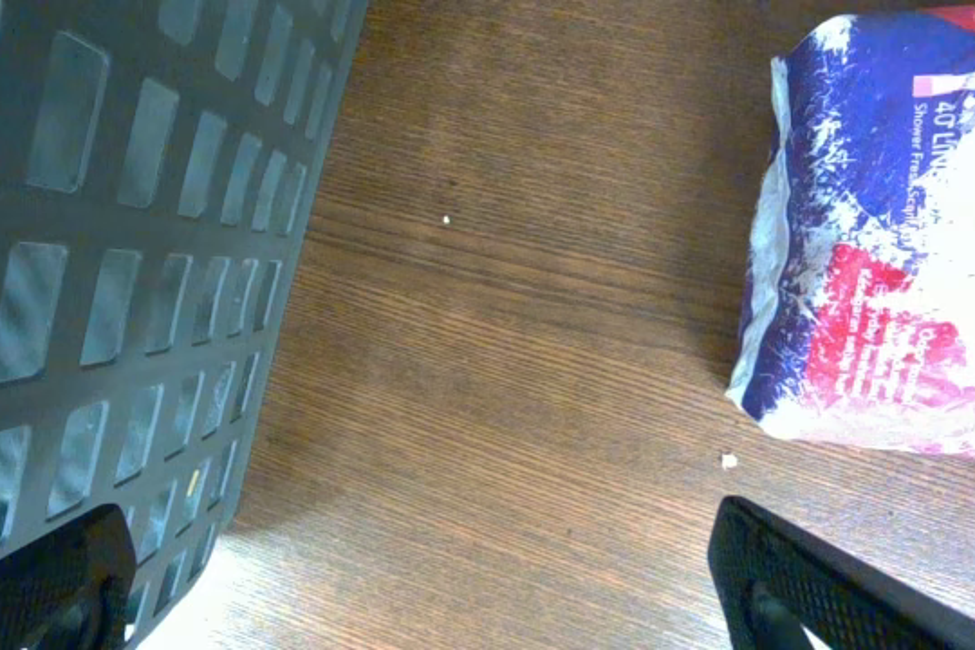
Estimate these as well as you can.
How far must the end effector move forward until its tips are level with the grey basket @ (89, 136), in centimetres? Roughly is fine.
~5 centimetres
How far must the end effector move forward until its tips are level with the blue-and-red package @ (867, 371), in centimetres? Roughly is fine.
~8 centimetres
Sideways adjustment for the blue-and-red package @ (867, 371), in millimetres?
132 millimetres to the right
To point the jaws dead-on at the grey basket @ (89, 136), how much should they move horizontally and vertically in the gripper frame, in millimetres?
64 millimetres to the left and 56 millimetres up
